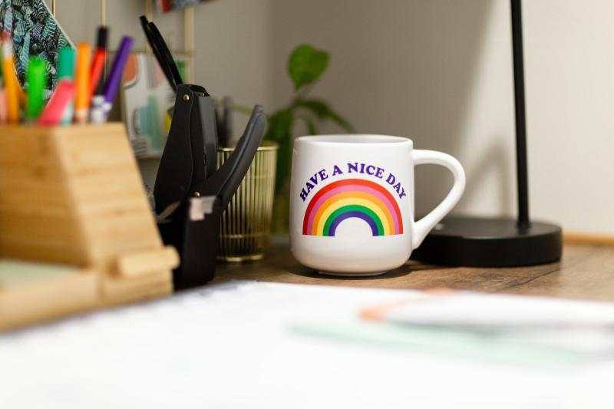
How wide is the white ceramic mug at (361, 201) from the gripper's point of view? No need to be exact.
132 mm.
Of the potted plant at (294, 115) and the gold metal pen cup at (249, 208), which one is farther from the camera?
The potted plant.
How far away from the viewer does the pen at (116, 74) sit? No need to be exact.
699 mm.
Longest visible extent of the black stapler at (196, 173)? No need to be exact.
191 mm.
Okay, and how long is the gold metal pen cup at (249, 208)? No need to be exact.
99 mm.
